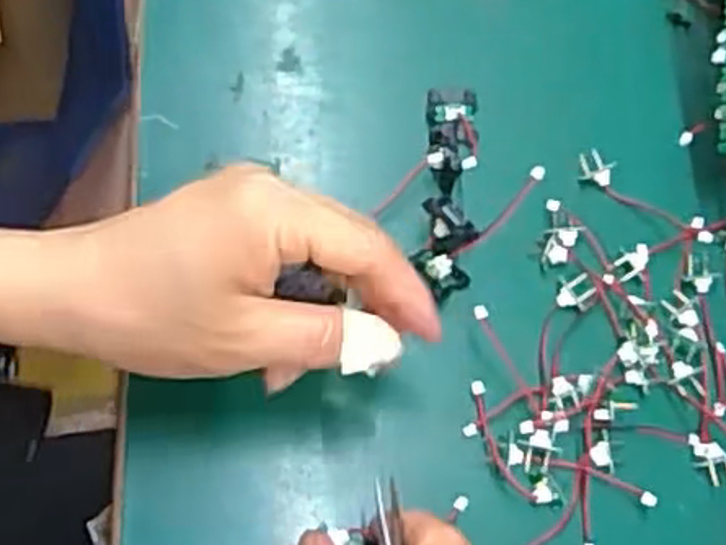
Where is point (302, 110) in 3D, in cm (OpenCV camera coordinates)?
(-2.5, -6.9, 43.9)

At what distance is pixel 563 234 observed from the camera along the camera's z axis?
419mm

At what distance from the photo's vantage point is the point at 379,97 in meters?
0.44

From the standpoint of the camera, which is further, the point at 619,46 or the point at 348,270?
the point at 619,46

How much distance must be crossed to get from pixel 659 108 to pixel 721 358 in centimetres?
11.6

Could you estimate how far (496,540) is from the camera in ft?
1.22

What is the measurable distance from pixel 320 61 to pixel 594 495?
0.708 feet

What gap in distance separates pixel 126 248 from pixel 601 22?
259mm

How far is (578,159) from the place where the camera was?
434mm

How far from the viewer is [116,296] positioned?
314mm

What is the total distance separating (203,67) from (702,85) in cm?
22.3

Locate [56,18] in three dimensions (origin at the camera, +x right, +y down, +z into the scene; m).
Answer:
(-0.225, -0.188, 0.773)

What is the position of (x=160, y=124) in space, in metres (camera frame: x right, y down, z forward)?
(-0.082, -0.061, 0.427)

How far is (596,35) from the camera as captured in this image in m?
0.46

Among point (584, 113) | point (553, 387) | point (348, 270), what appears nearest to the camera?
point (348, 270)

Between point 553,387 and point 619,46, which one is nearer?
point 553,387

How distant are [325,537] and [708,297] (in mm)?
185

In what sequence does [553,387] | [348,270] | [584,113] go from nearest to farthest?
1. [348,270]
2. [553,387]
3. [584,113]

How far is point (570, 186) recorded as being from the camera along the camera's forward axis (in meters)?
0.43

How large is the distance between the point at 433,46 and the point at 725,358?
0.602 feet

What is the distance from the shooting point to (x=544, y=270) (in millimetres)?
415

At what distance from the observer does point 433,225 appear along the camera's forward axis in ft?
1.36
